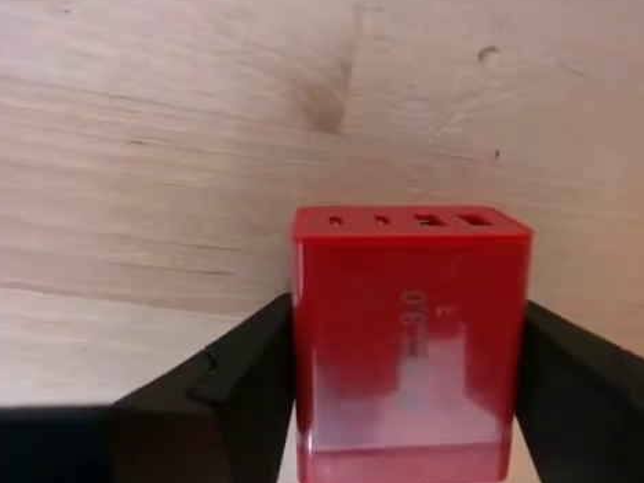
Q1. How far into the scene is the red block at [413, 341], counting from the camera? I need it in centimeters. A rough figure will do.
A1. 8 centimeters

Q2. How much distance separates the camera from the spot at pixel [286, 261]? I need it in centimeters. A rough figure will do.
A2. 9 centimeters

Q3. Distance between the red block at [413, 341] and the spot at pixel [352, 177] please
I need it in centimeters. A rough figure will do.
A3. 3 centimeters

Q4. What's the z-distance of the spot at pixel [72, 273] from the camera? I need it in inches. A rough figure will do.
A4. 4 inches

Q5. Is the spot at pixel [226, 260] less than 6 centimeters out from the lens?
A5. no

